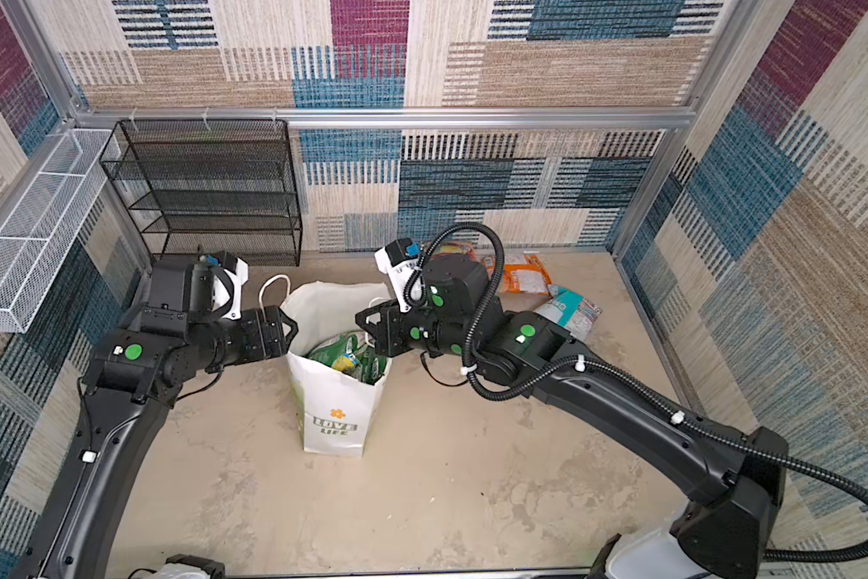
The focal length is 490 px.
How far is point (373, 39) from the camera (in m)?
0.88
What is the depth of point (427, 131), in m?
1.04
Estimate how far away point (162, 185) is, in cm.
110.8
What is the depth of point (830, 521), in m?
0.72
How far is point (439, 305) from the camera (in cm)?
55.6
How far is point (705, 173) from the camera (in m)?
0.96
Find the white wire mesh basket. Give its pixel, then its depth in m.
(5, 291), 0.711 m
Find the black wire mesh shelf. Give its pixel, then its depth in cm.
(206, 192), 112.9 cm
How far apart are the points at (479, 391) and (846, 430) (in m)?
0.57
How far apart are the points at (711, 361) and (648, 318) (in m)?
0.22
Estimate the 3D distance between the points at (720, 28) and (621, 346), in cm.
62.1
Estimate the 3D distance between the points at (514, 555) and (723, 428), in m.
0.47
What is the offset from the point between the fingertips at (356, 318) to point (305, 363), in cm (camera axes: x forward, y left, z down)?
1.5, 7.7, 6.7
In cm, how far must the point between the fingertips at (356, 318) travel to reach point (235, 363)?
18.8
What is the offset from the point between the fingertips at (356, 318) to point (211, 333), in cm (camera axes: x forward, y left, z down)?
-15.5, 16.5, 1.3
